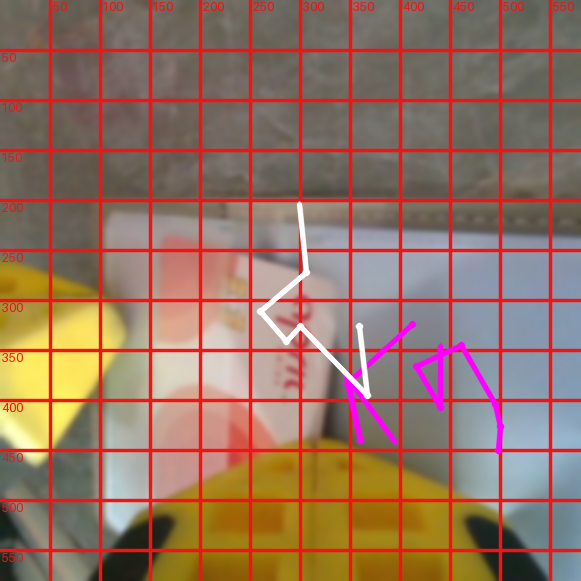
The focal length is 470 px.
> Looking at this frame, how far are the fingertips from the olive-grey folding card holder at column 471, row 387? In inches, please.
Right now, the olive-grey folding card holder at column 471, row 387 is 1.4 inches from the gripper tips.
